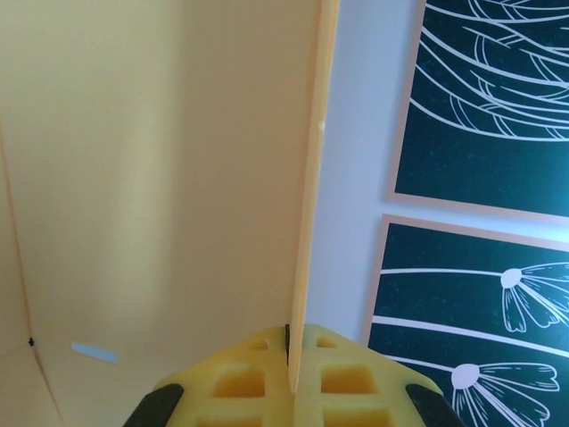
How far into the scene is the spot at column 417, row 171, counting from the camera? 49.2 centimeters
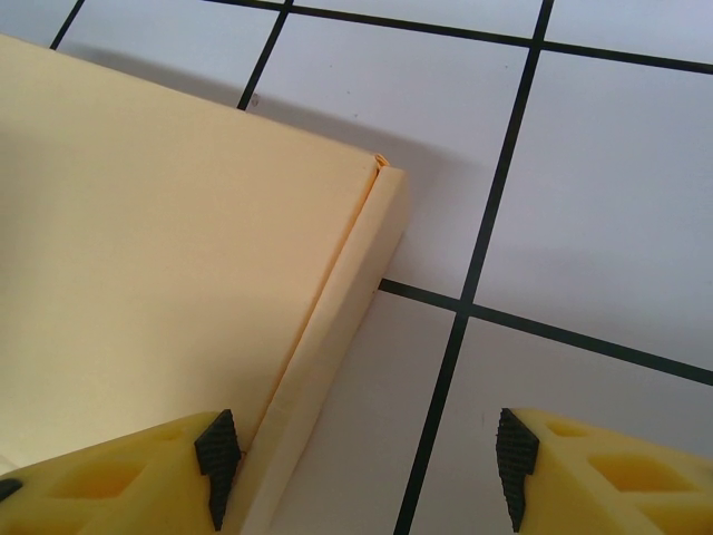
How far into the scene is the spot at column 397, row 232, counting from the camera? 13.5 centimeters
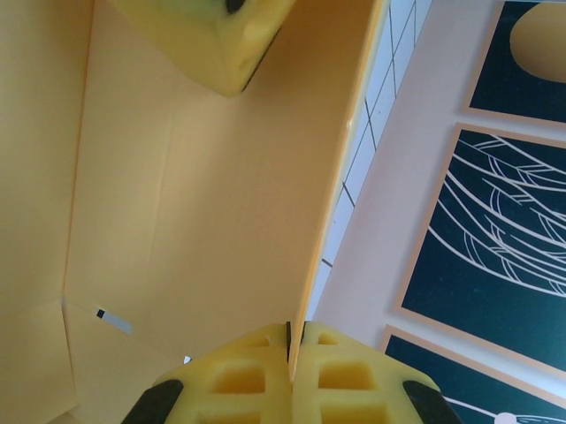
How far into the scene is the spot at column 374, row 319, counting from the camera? 53.2 centimeters
